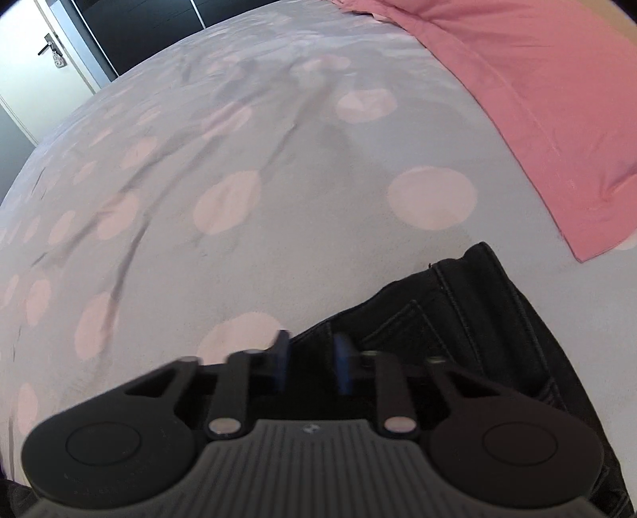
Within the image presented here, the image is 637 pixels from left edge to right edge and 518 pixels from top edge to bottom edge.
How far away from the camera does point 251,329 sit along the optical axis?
20.3cm

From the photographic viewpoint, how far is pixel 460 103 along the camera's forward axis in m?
0.274

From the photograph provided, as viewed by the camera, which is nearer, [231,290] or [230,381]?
[230,381]

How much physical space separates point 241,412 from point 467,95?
0.380m

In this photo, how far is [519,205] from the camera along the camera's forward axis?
0.200 metres

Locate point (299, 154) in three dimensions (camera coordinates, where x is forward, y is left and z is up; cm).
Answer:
(27.9, 1.5, 11.1)

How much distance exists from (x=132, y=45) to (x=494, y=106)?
7.748 ft

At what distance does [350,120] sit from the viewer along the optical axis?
0.954 ft

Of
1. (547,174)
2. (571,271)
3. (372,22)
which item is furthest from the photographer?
(372,22)

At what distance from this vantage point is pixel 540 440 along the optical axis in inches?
1.73

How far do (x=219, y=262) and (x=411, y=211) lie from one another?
15.7 centimetres

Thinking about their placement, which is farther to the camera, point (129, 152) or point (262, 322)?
point (129, 152)

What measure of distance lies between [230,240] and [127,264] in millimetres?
123

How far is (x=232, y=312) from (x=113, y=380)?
0.132m

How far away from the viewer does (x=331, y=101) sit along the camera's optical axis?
1.041ft

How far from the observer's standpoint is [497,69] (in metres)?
0.255

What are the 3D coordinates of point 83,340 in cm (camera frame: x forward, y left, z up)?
(23.5, 23.6, -7.2)

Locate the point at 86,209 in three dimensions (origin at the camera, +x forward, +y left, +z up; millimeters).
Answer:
(352, 343, 91)

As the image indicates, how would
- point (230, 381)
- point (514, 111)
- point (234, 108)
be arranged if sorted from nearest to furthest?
point (230, 381) < point (514, 111) < point (234, 108)

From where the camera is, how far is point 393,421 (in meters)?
0.059

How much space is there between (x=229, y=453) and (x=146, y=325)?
8.55 inches

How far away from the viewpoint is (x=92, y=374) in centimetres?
21.3
